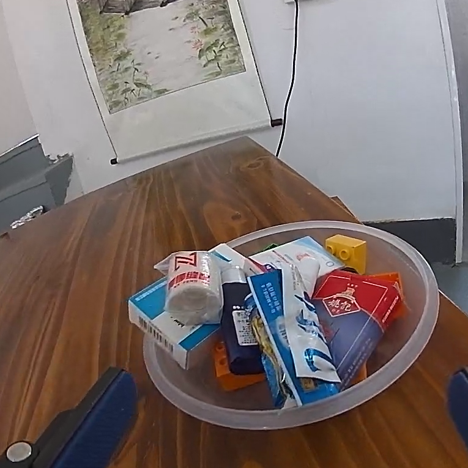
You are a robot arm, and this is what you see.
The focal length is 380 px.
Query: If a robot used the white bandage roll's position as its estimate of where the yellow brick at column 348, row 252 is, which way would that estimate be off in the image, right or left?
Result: left
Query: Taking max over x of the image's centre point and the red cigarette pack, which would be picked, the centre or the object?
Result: the object
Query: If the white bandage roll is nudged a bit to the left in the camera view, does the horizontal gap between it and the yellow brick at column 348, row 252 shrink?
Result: no
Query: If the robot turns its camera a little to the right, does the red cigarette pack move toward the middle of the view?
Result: yes
